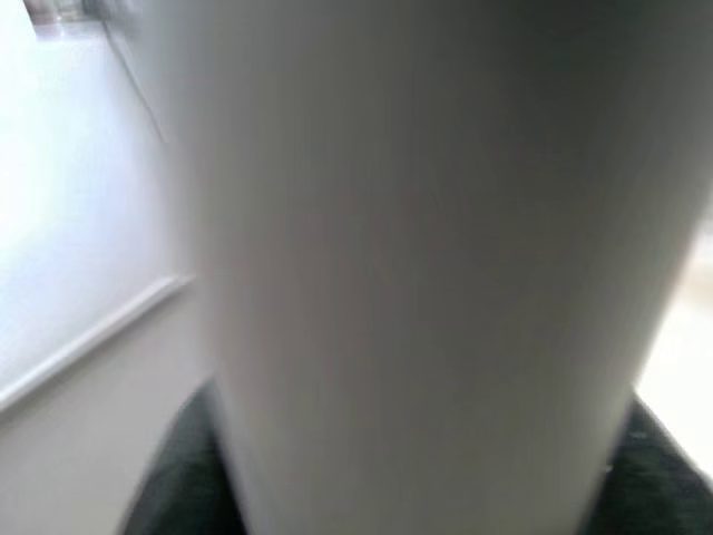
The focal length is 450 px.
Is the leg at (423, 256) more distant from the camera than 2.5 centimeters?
Yep.
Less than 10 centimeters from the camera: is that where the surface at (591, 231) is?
Yep.
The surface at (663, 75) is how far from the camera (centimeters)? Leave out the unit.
6.8
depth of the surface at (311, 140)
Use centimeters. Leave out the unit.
6.8
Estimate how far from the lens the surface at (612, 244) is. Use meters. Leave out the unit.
0.063
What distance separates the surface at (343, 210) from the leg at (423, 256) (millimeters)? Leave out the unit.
13
